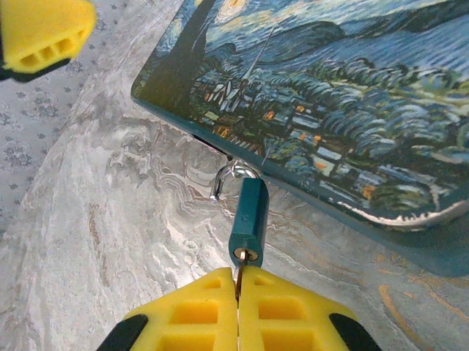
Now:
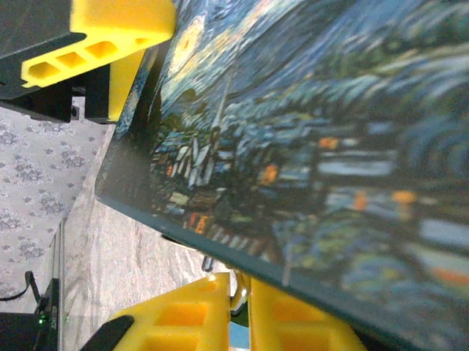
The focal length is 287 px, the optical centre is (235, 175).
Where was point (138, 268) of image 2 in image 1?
[105, 288]
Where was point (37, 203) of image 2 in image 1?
out of view
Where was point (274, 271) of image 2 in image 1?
moved
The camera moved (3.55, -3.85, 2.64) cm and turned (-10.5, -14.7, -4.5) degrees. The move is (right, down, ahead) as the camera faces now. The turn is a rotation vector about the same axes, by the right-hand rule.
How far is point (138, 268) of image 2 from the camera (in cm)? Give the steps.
In image 1: (105, 288)
Lens distortion: small
With the camera's turn undone = (105, 288) rotated by (10.5, 14.7, 4.5) degrees = (185, 218)
Shift in y = 218 - 268 = -50 px
Pixels from centre = 218 - 175 = 43 px
Depth = (focal length × move down - pixels from centre × move ahead) / shift = (287 × (-3.85) - 43 × 2.64) / (-50) = (-1104.95 - 113.52) / (-50) = -1218.47 / (-50) = 24.4 cm
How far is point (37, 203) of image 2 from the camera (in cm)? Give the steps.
In image 1: out of view, so can't triangulate
Estimated depth ≈ 60.4 cm
